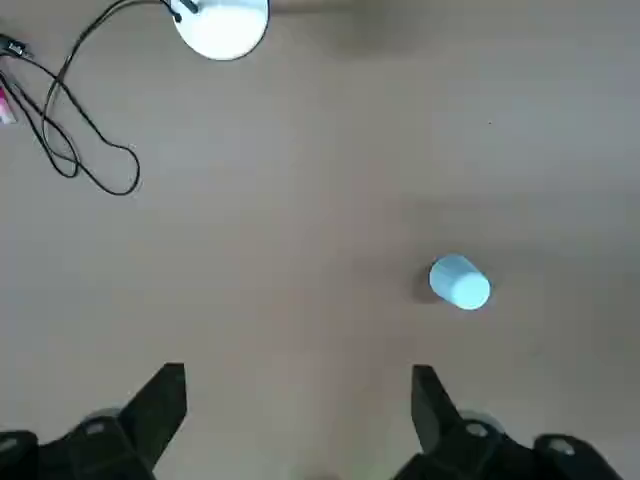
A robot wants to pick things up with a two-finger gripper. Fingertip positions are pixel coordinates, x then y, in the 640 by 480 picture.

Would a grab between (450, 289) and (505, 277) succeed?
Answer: No

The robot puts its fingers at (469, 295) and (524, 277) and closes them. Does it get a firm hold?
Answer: No

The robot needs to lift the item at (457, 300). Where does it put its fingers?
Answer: [[442, 303], [478, 262]]

